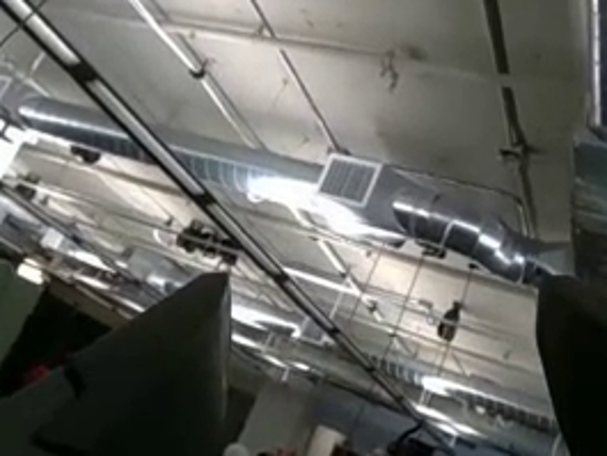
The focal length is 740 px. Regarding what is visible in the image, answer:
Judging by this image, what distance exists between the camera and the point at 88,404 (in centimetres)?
6.9

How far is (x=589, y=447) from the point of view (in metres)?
0.092

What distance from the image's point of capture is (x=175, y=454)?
8.1 centimetres

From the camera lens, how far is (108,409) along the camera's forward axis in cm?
6.8

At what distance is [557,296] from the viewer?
0.322ft

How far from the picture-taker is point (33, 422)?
65mm

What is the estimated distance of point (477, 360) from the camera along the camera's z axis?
19.156 feet
